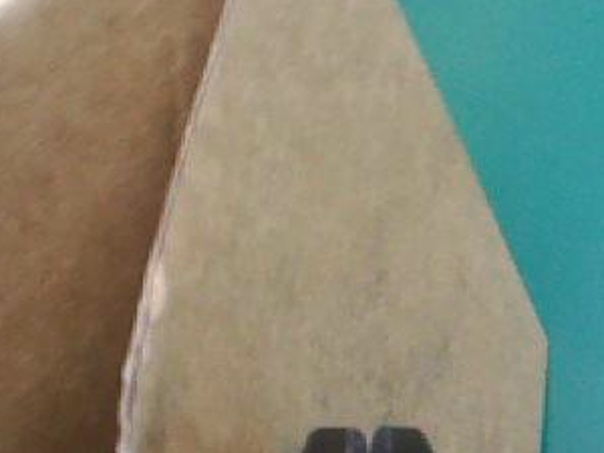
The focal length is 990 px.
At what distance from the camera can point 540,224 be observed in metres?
0.294

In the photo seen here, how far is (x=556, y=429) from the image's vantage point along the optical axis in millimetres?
266

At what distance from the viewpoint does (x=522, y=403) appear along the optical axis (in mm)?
246

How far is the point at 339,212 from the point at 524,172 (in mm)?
171

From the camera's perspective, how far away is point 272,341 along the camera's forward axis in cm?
12.4

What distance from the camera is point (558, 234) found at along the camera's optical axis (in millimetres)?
290

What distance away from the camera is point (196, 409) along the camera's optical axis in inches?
4.23

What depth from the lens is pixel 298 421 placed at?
0.423ft

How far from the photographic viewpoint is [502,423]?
22.7 cm

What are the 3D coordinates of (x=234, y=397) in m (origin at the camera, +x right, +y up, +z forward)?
(-0.008, -0.020, 0.115)

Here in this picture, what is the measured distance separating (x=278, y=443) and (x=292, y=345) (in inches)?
0.51

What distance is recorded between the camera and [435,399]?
0.597ft

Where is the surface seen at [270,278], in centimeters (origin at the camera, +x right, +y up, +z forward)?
(-0.4, -0.7, 12.5)

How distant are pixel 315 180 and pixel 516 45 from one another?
0.671 ft

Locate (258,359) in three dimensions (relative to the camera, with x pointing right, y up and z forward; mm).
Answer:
(-5, -16, 121)
